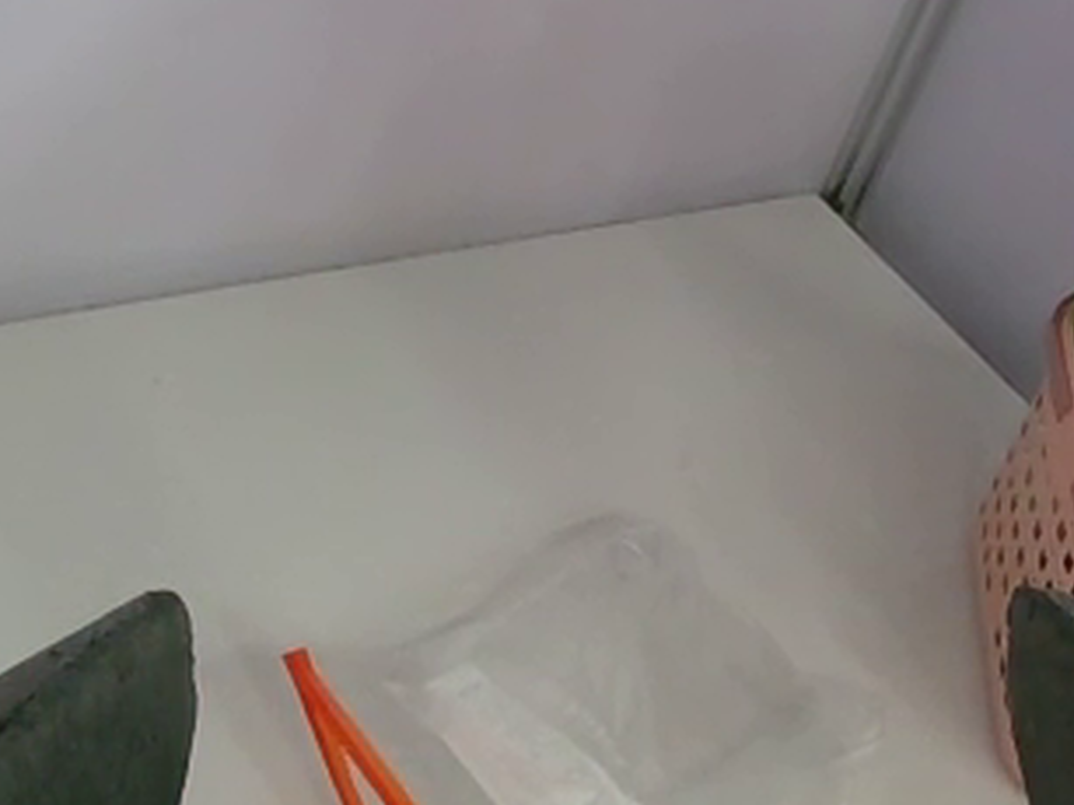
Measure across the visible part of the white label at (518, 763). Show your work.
Physical span ≈ 4.3 cm
Endpoints: (487, 794), (554, 728)
Span in pixels = √((554 - 487)² + (794 - 728)²) = 94 px
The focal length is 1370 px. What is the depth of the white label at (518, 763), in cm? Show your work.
Depth = focal length × physical span / span in pixels = 1370 × 4.3 / 94 = 62.7 cm
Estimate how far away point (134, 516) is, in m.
0.722
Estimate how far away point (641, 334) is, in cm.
94.8
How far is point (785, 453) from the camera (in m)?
0.900
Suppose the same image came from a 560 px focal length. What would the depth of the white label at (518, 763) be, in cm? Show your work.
Depth = focal length × physical span / span in pixels = 560 × 4.3 / 94 = 25.6 cm
